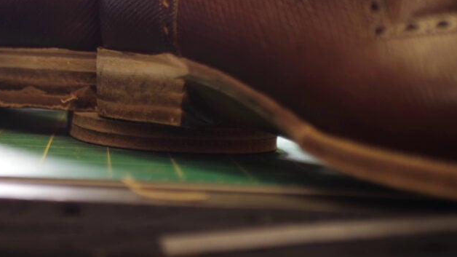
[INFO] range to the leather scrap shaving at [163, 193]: 37.8cm.
